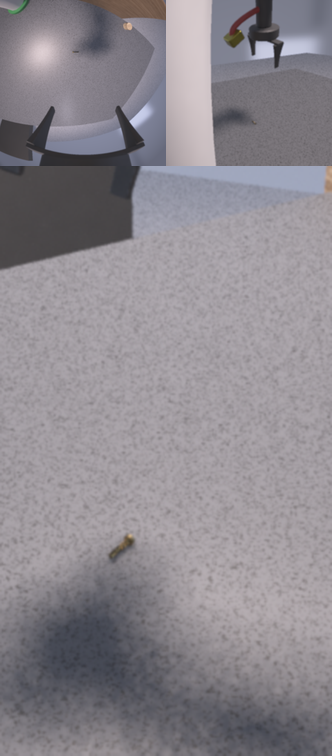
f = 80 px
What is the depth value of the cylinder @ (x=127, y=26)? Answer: 21.9 centimeters.
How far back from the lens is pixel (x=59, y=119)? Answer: 52.6 centimeters.
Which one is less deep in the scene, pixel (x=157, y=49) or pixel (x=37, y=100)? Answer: Pixel (x=37, y=100).
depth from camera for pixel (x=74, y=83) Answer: 36.0 centimeters.
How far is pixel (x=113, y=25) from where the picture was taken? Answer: 23.3 centimeters.
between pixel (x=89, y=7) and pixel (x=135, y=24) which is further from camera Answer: Pixel (x=135, y=24).
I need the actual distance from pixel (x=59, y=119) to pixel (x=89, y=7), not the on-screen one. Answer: 69.4 centimeters.
